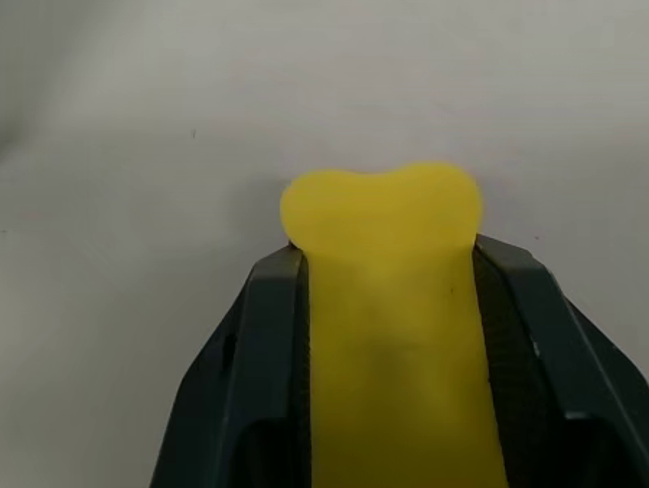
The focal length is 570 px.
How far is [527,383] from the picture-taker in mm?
70

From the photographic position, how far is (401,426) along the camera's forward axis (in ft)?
0.281

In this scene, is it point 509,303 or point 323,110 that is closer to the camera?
point 509,303

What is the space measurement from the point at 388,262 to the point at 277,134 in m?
0.038

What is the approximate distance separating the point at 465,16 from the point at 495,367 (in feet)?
0.270

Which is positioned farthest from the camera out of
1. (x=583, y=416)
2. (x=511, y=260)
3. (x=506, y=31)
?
(x=506, y=31)

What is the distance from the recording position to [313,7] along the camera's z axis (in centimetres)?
12.4

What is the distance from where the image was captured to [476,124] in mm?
117

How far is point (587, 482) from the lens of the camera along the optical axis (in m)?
0.065

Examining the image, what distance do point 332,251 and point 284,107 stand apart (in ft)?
0.123

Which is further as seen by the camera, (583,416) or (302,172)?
(302,172)

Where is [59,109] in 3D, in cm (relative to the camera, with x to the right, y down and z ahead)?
(-5.3, -2.7, 11.2)

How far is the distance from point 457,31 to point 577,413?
9.1 centimetres

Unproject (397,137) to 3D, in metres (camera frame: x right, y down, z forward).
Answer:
(0.015, -0.022, 0.115)

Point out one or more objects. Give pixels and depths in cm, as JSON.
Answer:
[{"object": "eraser", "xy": [384, 223], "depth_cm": 9.6}]

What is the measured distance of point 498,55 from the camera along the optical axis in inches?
4.87

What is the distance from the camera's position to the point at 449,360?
8.9cm

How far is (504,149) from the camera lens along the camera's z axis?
0.378 ft
